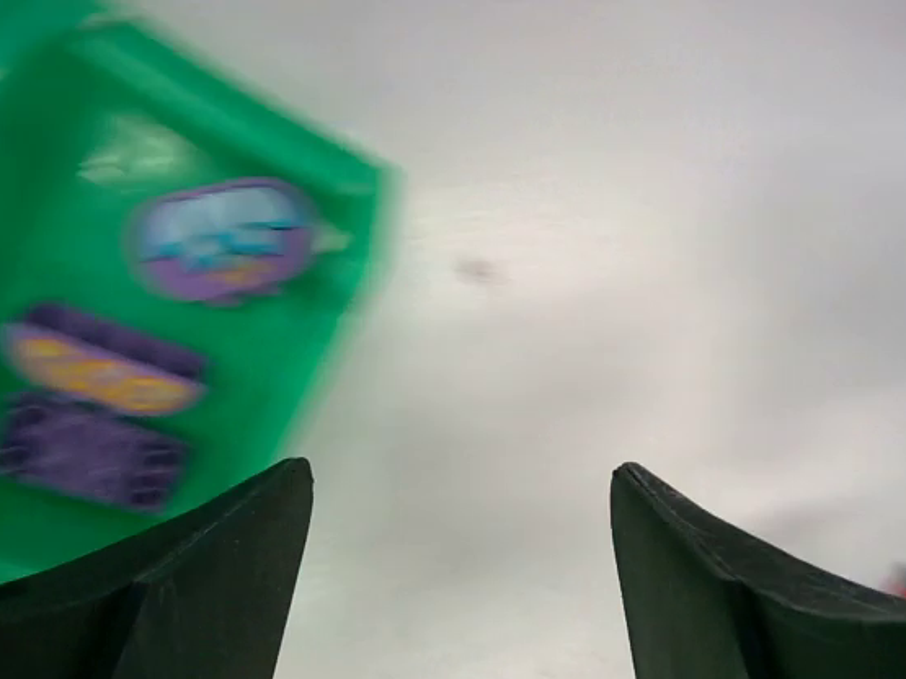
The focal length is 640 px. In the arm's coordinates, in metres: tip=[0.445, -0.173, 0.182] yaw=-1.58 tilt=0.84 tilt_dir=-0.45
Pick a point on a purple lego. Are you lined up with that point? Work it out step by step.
Purple lego: at (67, 448)
Spot straight below the gripper: (322, 394)
Gap right in the image ≈ -0.099 m
Gap up in the image ≈ -0.013 m
Image right, in the arm's axes = (cos(yaw), sin(yaw)) = (cos(-1.58), sin(-1.58)) = (-0.009, -1.000)
Image up, in the arm's axes = (-sin(yaw), cos(yaw)) = (1.000, -0.009)
Move = gap right * image right + gap up * image up = -0.099 * (-0.009, -1.000) + (-0.013) * (1.000, -0.009) = (-0.012, 0.099) m
New position = tip + move = (0.445, -0.173) + (-0.012, 0.099) = (0.433, -0.074) m
Distance to move = sqrt((-0.012)^2 + 0.099^2) = 0.100 m
Lined up (within 0.02 m)? 0.100 >= 0.02, so no
